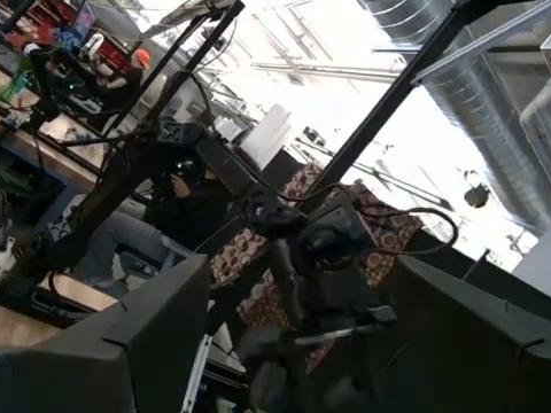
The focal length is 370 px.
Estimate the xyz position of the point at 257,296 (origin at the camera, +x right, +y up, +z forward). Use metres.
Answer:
(-0.155, -0.780, 3.213)

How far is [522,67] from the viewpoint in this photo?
2703mm

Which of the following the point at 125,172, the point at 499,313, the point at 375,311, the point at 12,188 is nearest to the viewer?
the point at 499,313

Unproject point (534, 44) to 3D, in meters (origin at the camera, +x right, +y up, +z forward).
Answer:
(1.712, 1.074, 2.462)

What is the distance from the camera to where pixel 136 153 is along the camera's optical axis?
1.995ft

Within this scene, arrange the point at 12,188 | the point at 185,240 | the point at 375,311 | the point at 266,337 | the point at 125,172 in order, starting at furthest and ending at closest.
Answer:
the point at 12,188
the point at 185,240
the point at 125,172
the point at 375,311
the point at 266,337

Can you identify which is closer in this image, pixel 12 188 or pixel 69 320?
pixel 69 320

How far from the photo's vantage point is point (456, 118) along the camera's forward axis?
9.906 feet

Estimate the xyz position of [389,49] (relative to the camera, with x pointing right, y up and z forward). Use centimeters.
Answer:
(86.1, 118.2, 281.1)

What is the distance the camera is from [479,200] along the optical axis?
3876 millimetres

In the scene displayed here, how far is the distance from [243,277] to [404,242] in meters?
2.109

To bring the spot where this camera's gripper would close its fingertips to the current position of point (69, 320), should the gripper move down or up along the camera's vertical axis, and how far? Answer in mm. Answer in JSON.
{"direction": "down", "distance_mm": 196}

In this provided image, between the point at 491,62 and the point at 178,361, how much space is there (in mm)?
3455

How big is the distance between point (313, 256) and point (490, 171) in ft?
11.530

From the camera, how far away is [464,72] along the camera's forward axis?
268.3 centimetres

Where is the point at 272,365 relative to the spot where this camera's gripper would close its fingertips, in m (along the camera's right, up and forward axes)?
(-0.012, -0.143, 0.269)

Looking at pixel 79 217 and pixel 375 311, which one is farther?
pixel 79 217

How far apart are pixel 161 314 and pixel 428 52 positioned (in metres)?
0.858

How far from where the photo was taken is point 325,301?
0.399m

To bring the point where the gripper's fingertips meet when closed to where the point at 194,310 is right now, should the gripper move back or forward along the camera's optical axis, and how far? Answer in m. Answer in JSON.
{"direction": "back", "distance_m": 0.019}

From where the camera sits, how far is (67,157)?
1622 mm

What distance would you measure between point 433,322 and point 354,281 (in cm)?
33.1

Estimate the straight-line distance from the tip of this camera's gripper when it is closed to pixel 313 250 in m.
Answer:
0.336

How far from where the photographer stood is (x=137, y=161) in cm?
60.2

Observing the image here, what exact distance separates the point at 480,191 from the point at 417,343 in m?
4.322

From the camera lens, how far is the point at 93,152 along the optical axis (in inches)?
76.52

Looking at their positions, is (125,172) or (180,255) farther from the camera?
(180,255)
